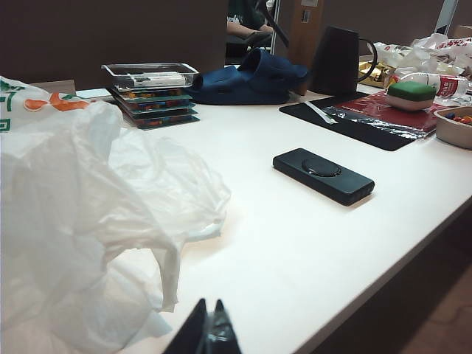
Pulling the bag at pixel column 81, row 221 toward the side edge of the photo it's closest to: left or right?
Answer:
left
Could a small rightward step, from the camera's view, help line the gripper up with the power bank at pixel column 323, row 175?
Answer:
yes
